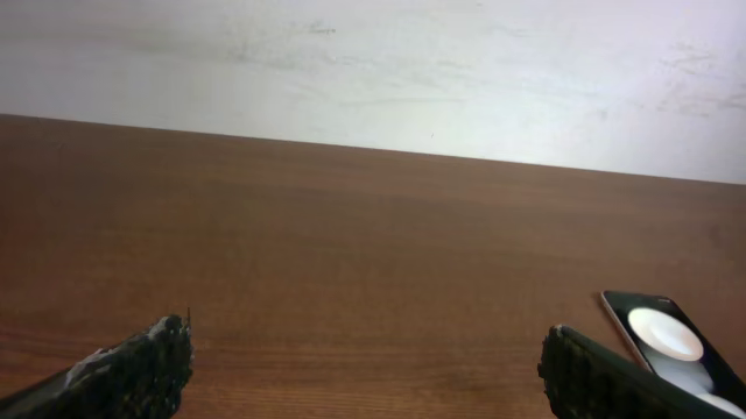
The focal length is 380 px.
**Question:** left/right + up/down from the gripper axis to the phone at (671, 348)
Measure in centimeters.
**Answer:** right by 25.3 centimeters; down by 17.3 centimeters

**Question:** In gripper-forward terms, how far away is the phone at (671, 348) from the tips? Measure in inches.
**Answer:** 6.4 inches

